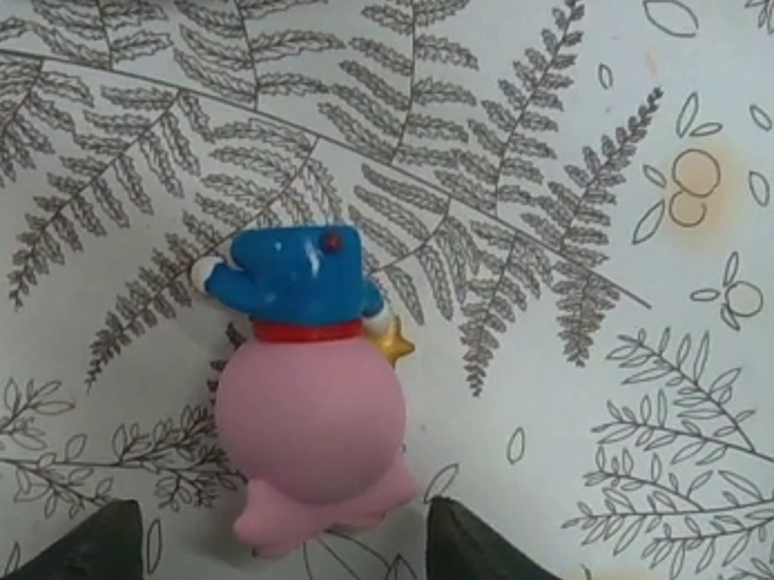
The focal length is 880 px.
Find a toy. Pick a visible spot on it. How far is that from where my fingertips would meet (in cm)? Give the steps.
Where the fingertips would meet: at (282, 522), depth ≈ 14.9 cm
Toy: at (313, 420), depth ≈ 12.9 cm
Forward = object depth − fingertip depth = 12.9 − 14.9 = -2.0 cm
Right of the fingertips ≈ 0.5 cm
Down from the fingertips ≈ -1.7 cm
Total distance = √(forward² + right² + down²) = √((-2.0)² + 0.5² + (-1.7)²) = 2.7 cm
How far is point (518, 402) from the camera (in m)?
0.156
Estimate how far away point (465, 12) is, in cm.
14.8
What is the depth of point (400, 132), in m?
0.149
